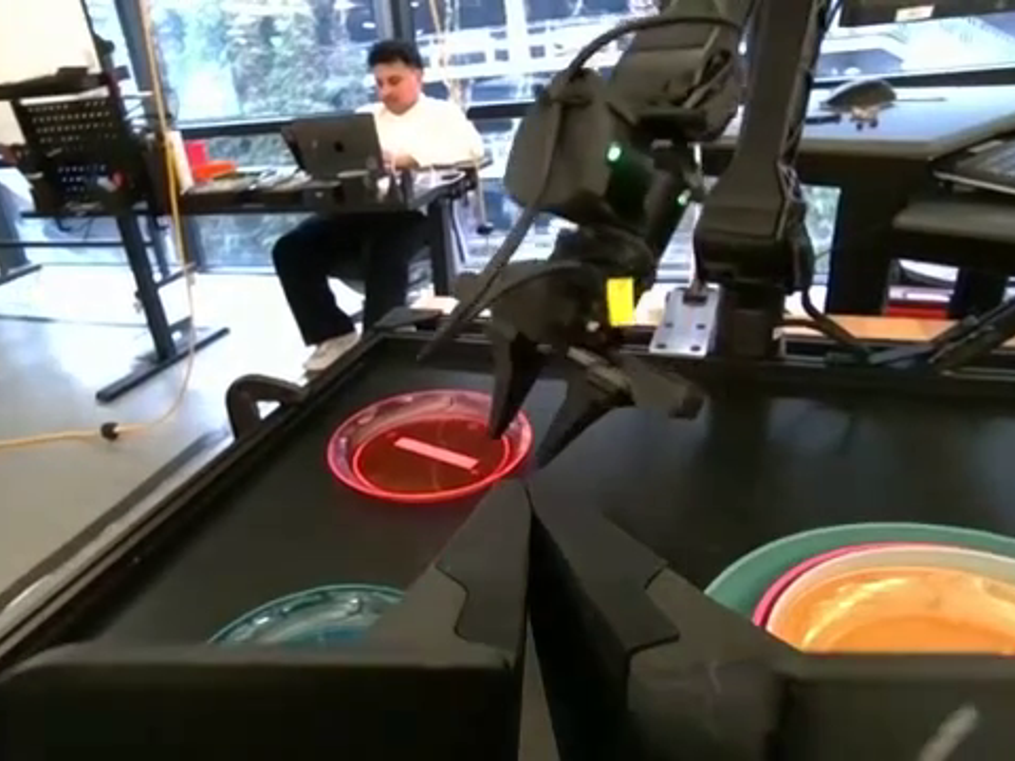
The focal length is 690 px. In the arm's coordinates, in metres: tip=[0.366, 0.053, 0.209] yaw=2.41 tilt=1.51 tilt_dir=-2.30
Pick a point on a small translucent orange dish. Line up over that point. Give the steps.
Small translucent orange dish: pixel (918, 599)
Spot straight below the gripper: below the image
Error right in the image ≈ 0.192 m
Error up in the image ≈ 0.156 m
Image right, in the arm's axes = (cos(yaw), sin(yaw)) = (cos(2.41), sin(2.41)) = (-0.744, 0.668)
Image up, in the arm's axes = (-sin(yaw), cos(yaw)) = (-0.668, -0.744)
Move = error right * image right + error up * image up = 0.192 * (-0.744, 0.668) + 0.156 * (-0.668, -0.744) = (-0.247, 0.012) m
Target = tip + move = (0.366, 0.053) + (-0.247, 0.012) = (0.119, 0.065) m
Length of the move = sqrt((-0.247)^2 + 0.012^2) = 0.247 m
Lined up to begin with (within 0.02 m)? 0.247 >= 0.02, so no
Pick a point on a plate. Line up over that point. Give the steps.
Plate: pixel (415, 455)
Spot straight below the gripper: below the image
Error right in the image ≈ -0.058 m
Error up in the image ≈ 0.378 m
Image right, in the arm's axes = (cos(yaw), sin(yaw)) = (cos(2.41), sin(2.41)) = (-0.744, 0.668)
Image up, in the arm's axes = (-sin(yaw), cos(yaw)) = (-0.668, -0.744)
Move = error right * image right + error up * image up = -0.058 * (-0.744, 0.668) + 0.378 * (-0.668, -0.744) = (-0.209, -0.320) m
Target = tip + move = (0.366, 0.053) + (-0.209, -0.320) = (0.157, -0.267) m
Length of the move = sqrt((-0.209)^2 + (-0.320)^2) = 0.382 m
Lined up to begin with (within 0.02 m)? 0.382 >= 0.02, so no
